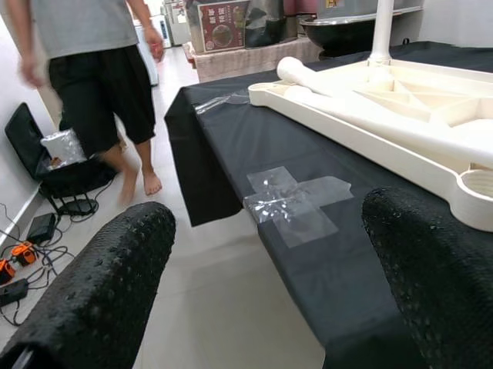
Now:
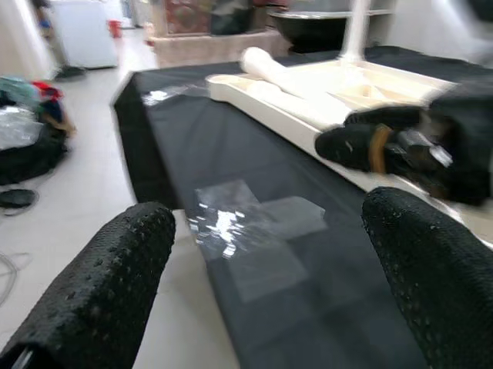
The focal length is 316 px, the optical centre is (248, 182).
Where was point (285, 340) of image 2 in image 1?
[321, 270]
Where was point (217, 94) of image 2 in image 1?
[256, 100]
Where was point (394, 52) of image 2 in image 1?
[424, 47]
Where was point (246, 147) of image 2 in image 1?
[284, 141]
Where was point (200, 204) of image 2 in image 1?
[251, 185]
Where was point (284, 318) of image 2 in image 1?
[320, 257]
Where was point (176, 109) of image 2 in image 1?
[223, 115]
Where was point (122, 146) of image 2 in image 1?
[173, 153]
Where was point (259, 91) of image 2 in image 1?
[293, 93]
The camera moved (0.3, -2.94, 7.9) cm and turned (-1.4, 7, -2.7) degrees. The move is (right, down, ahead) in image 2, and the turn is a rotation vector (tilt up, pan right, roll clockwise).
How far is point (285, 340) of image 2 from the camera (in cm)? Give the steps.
In image 1: (321, 270)
Lens distortion: small
Corrected for the turn = (321, 270) rotated by (1.4, -7, 2.7) degrees = (277, 262)
Disparity in y = 262 - 340 = -78 px
Pixels from centre = 262 - 182 = 80 px
Depth = (focal length * move down - pixels from centre * move ahead) / disparity = (316 * (-2.94) - 80 * 7.9) / (-78) = (-929.04 - 632) / (-78) = -1561.04 / (-78) = 20.0 cm
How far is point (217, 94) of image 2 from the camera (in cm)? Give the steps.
In image 1: (256, 100)
Lens distortion: small
Corrected for the turn = (256, 100) rotated by (1.4, -7, 2.7) degrees = (221, 91)
Disparity in x = 221 - 217 = 4 px, too small to triangulate
Depth: about 57.1 cm
